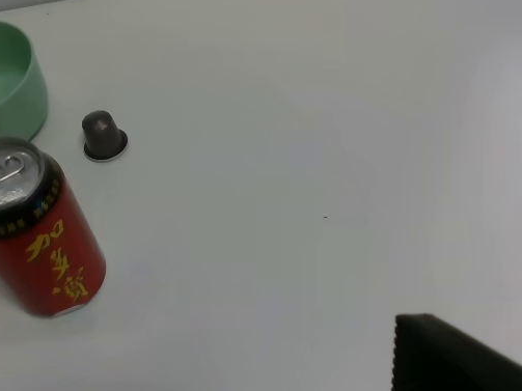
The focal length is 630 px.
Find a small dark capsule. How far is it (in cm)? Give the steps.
Position in the image: (105, 135)
Endpoints: (85, 117), (115, 156)
Size in the image = sqrt((115 - 85)^2 + (156 - 117)^2) = 49 px
Actual size ≈ 3.7 cm
Distance from the camera = focal length * actual size / size in the image = 630 * 3.7 / 49 = 47.6 cm
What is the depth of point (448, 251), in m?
0.410
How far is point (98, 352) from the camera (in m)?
0.397
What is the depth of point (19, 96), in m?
0.484
